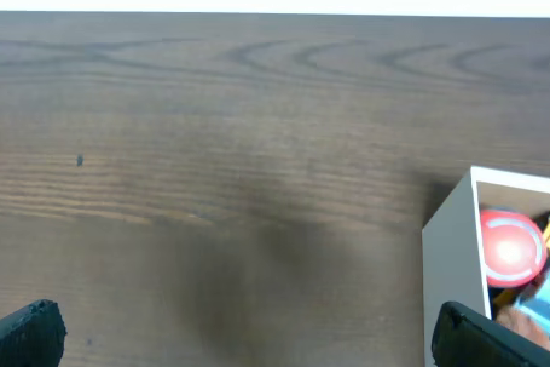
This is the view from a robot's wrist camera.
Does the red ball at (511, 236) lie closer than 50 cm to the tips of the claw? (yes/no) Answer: yes
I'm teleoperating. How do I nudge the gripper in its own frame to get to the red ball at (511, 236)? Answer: right: 18.6 cm, down: 7.8 cm and forward: 15.3 cm
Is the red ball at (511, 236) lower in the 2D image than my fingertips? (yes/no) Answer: no
